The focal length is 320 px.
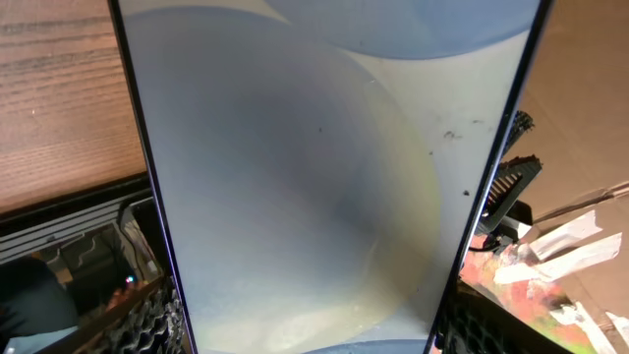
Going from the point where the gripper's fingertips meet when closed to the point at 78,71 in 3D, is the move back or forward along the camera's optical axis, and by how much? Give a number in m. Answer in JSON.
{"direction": "forward", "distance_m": 0.081}

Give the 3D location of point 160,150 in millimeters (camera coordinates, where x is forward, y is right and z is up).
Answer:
(72, -35, 6)

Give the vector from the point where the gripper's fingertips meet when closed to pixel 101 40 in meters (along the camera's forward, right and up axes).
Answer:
(0.072, -0.112, 0.106)

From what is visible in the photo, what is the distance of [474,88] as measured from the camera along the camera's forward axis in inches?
2.44

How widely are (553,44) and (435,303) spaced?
0.85 m

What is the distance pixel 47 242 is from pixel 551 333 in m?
1.18

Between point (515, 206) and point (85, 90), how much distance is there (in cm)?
41.9

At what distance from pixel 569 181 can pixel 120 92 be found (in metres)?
0.92

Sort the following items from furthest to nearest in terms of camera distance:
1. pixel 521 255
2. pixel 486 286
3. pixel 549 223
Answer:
pixel 486 286 → pixel 521 255 → pixel 549 223

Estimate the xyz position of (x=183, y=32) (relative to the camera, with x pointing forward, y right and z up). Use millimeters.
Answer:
(61, -25, 28)

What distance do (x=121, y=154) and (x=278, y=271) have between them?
9.86 inches

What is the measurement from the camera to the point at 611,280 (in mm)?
767

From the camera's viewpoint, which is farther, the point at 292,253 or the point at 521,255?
the point at 521,255

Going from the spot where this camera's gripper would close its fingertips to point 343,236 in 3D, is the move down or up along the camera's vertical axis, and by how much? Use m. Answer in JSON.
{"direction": "up", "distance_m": 0.019}

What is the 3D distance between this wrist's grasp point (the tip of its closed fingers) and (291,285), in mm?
9

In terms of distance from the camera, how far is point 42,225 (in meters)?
0.28

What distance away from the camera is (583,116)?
0.70 meters

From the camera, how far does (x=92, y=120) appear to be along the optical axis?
8.54 inches

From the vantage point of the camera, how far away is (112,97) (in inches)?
8.23

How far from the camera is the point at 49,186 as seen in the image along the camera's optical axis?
0.26 metres

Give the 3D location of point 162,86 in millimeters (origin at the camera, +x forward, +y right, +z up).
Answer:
(65, -31, 19)

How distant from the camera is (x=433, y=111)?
2.51 inches

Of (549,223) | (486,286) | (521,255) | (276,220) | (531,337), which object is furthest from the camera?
(486,286)

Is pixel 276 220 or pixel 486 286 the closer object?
pixel 276 220

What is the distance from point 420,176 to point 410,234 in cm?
1.6

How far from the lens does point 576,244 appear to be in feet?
2.59

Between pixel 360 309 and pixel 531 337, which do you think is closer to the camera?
pixel 531 337
